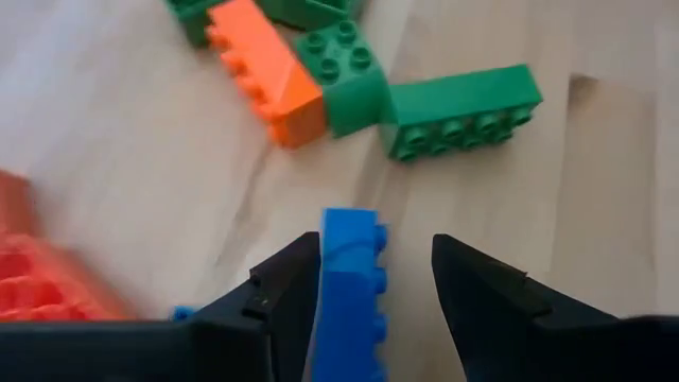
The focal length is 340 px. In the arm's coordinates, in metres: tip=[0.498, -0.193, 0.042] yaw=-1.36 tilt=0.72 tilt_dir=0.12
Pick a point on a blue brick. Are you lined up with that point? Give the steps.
Blue brick: at (350, 292)
Spot straight below the gripper: (368, 260)
Error right in the picture ~ -0.006 m
Error up in the picture ~ -0.010 m
Picture right, in the arm's axes = (cos(yaw), sin(yaw)) = (cos(-1.36), sin(-1.36)) = (0.209, -0.978)
Picture up, in the arm's axes = (-sin(yaw), cos(yaw)) = (0.978, 0.209)
Move = error right * picture right + error up * picture up = -0.006 * (0.209, -0.978) + (-0.010) * (0.978, 0.209) = (-0.011, 0.004) m
Goal = tip + move = (0.498, -0.193) + (-0.011, 0.004) = (0.487, -0.189) m
Distance to move = sqrt((-0.011)**2 + 0.004**2) = 0.012 m
Lined up (within 0.02 m)? 0.012 < 0.02, so yes
